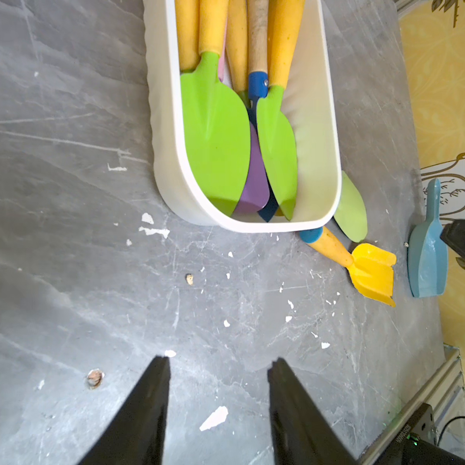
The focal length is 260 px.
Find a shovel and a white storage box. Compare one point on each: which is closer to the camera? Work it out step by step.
Shovel: pixel (427, 249), depth ≈ 46.5 cm
White storage box: pixel (309, 95), depth ≈ 25.0 cm
Compare the depths: 25.0 < 46.5
Closer to the camera: white storage box
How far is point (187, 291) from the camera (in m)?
0.20
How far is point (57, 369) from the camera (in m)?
0.15
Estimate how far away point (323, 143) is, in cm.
24.0
